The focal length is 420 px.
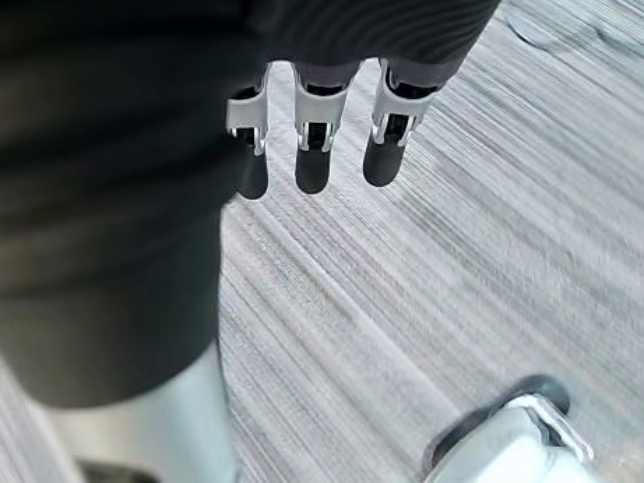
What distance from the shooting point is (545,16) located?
597mm

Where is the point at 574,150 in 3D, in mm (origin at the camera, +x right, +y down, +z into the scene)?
(316, -115, 555)

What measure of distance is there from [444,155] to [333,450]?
411mm

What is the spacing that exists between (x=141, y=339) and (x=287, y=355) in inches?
21.70

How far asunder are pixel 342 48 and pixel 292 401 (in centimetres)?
55.9

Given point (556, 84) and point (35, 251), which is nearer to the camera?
point (35, 251)

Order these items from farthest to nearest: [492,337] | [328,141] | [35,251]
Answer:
[492,337] → [328,141] → [35,251]

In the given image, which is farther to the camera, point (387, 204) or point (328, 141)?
point (387, 204)

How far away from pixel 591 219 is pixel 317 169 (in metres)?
0.470

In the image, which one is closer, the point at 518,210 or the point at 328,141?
the point at 328,141

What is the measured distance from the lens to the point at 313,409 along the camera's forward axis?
560 millimetres

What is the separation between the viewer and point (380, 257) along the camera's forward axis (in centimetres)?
57.8

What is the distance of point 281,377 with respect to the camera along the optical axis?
578 mm

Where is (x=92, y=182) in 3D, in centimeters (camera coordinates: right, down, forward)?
(-2.3, -0.6, 4.2)

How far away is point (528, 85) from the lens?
58.2 cm

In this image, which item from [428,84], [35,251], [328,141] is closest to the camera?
[35,251]

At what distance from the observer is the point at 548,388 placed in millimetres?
507

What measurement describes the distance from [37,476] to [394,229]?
67.5 centimetres

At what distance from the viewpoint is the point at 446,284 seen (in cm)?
55.4

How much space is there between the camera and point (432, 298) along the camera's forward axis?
55.4cm

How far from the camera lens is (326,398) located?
55.9cm

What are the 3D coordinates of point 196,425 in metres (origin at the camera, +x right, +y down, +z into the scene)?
(-0.018, 0.026, 0.060)

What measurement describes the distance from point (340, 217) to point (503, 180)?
21.5 centimetres
